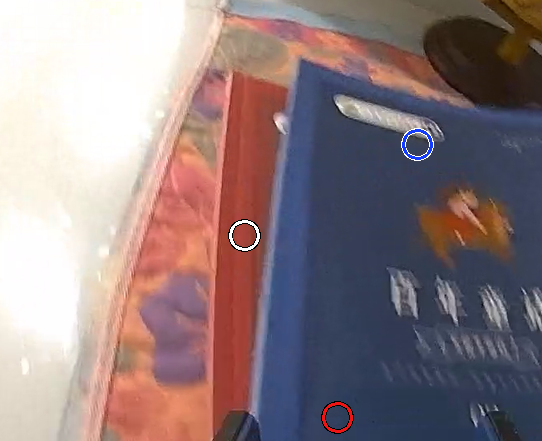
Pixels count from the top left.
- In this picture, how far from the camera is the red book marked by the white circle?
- about 19.1 centimeters
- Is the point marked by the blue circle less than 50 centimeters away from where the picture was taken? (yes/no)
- yes
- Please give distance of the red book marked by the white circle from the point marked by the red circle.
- about 7.9 centimeters
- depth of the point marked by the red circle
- about 13.6 centimeters
